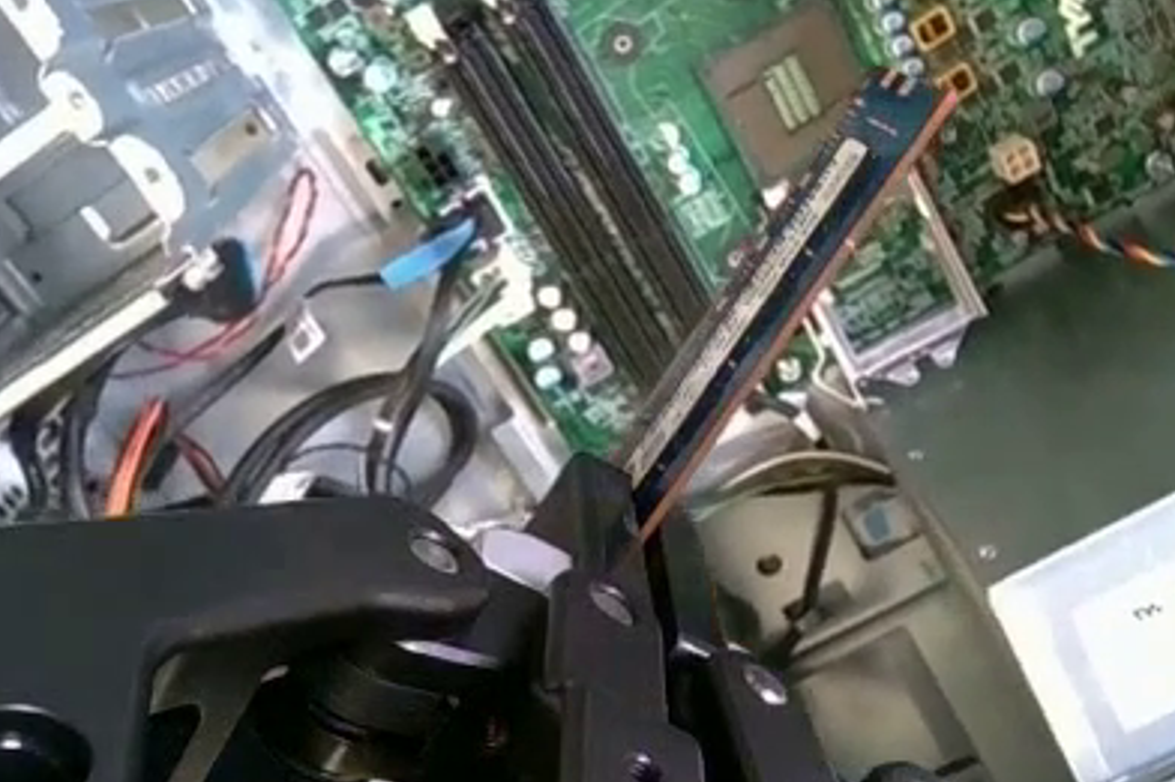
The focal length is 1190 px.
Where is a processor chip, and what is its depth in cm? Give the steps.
Position in the image: (783, 88)
Edges: (729, 131), (852, 52)
Apparent size = √((852 − 729)² + (131 − 52)²) = 146 px
Physical size ≈ 4.3 cm
Distance from the camera = focal length × physical size ÷ apparent size = 1190 × 4.3 ÷ 146 = 35.0 cm
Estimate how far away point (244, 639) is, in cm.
8.9
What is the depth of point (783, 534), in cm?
44.6
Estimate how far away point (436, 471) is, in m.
0.428
